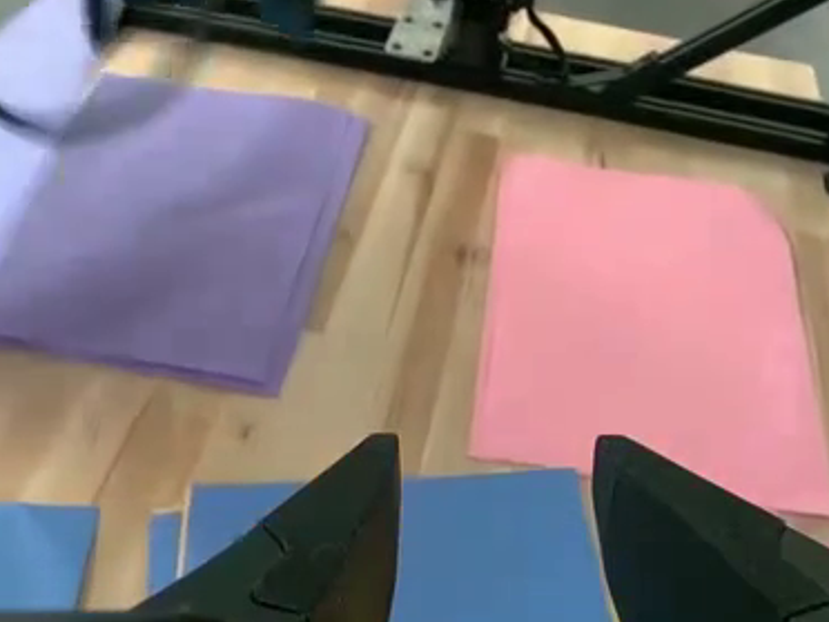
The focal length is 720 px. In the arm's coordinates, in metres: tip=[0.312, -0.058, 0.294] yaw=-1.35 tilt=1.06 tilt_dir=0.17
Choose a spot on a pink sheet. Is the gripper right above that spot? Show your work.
Pink sheet: pixel (647, 333)
Going straight down, the gripper lands: below the picture
Gap right in the picture ≈ 0.177 m
Gap up in the picture ≈ 0.292 m
Picture right, in the arm's axes = (cos(yaw), sin(yaw)) = (cos(-1.35), sin(-1.35)) = (0.219, -0.976)
Picture up, in the arm's axes = (-sin(yaw), cos(yaw)) = (0.976, 0.219)
Move = gap right × picture right + gap up × picture up = 0.177 × (0.219, -0.976) + 0.292 × (0.976, 0.219) = (0.324, -0.109) m
New position = tip + move = (0.312, -0.058) + (0.324, -0.109) = (0.636, -0.167) m
Length of the move = √(0.324² + (-0.109)²) = 0.342 m
Lined up (within 0.02 m)? 0.342 ≥ 0.02, so no
